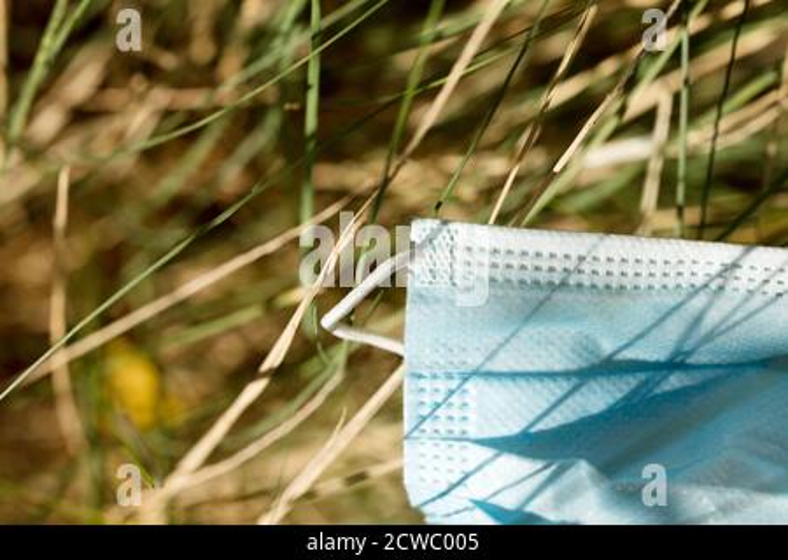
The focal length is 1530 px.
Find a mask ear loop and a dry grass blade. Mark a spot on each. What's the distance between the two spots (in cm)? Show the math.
Mask ear loop: at (354, 303), depth ≈ 29.0 cm
Dry grass blade: at (181, 294), depth ≈ 32.8 cm
Difference across the image ≈ 3.8 cm
Depth difference = 32.8 − 29.0 = 3.8 cm
Distance = √(difference across the image² + depth difference²) = √(3.8² + 3.8²) = 5.4 cm
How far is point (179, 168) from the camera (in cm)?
34.6
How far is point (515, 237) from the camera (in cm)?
28.9
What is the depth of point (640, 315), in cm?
29.5
